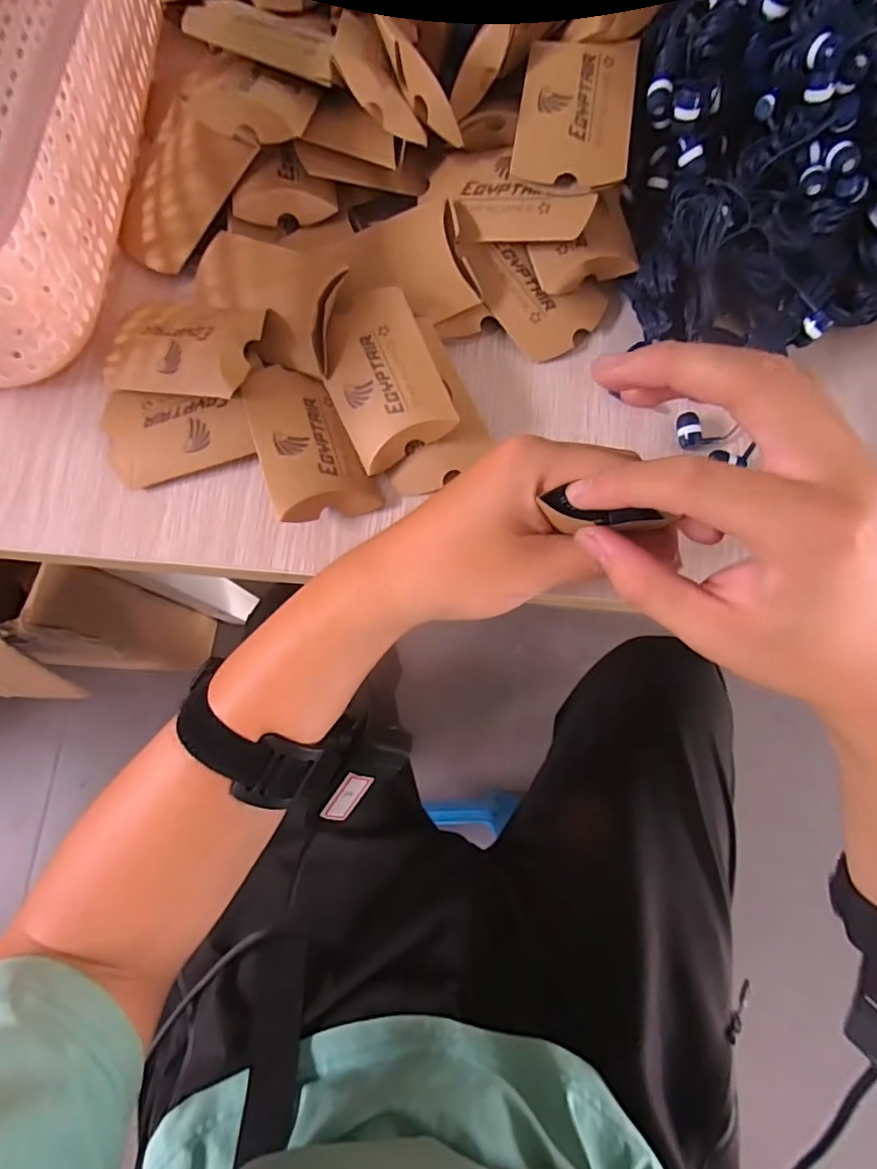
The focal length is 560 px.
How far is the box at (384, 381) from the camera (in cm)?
29.2
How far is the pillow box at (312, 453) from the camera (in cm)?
29.2
